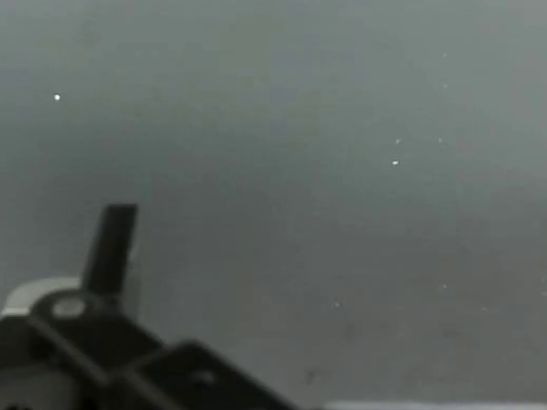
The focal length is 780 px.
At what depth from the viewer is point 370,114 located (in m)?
0.450

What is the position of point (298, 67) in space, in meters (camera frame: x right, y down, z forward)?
(0.014, -0.079, 0.438)

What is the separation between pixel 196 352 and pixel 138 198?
1.219ft

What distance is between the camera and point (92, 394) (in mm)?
103

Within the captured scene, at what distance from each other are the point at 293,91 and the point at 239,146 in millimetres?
45

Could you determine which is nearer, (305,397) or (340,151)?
(340,151)

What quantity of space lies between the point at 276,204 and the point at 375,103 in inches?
3.26

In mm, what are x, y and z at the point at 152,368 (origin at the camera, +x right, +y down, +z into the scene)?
(-15, 20, 94)

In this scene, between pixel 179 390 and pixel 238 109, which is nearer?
pixel 179 390

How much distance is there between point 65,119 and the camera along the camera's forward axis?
442 mm

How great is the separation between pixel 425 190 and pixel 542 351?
13.2cm

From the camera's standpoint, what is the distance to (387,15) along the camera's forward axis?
1.416 feet

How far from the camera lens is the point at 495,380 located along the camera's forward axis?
513 mm

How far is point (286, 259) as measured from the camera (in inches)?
18.84

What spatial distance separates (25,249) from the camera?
18.43 inches

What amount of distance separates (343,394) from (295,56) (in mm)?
221

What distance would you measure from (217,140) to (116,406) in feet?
1.185

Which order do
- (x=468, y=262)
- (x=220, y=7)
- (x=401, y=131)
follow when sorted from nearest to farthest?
(x=220, y=7) → (x=401, y=131) → (x=468, y=262)

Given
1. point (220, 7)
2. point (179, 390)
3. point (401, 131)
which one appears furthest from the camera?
point (401, 131)

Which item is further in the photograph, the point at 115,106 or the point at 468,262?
the point at 468,262

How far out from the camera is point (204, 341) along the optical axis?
0.495m

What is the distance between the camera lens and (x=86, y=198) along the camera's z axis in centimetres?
45.9

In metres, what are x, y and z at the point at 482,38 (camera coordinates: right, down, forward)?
(0.116, -0.093, 0.439)
